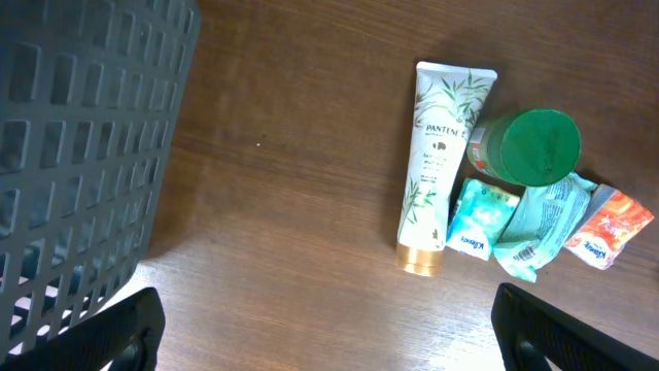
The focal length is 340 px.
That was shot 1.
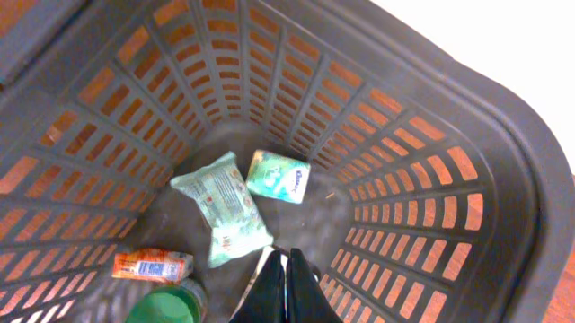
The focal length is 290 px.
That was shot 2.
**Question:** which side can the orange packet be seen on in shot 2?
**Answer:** left

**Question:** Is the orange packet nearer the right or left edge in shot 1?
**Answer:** right

